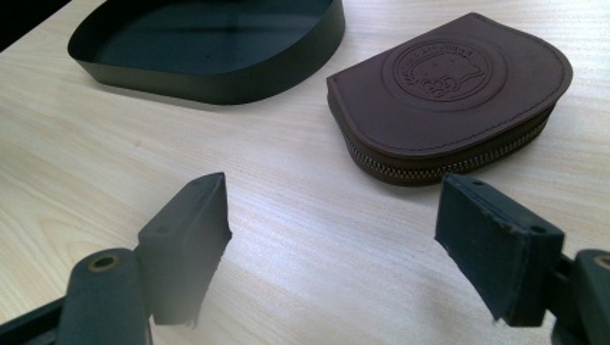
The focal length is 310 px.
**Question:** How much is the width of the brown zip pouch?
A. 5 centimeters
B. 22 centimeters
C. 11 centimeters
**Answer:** C

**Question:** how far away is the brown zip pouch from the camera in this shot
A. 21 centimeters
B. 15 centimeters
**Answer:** B

